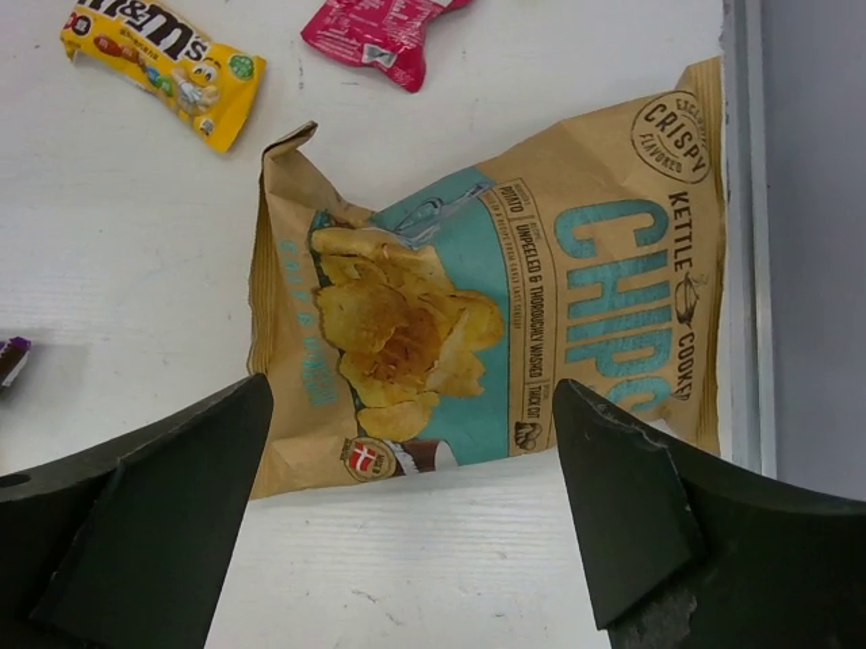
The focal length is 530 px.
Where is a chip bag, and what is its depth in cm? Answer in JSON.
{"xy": [420, 325], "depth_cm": 23.5}
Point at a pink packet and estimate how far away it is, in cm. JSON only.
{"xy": [380, 34], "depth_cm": 32.3}
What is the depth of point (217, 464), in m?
0.113
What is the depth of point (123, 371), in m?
0.327
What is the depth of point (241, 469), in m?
0.127
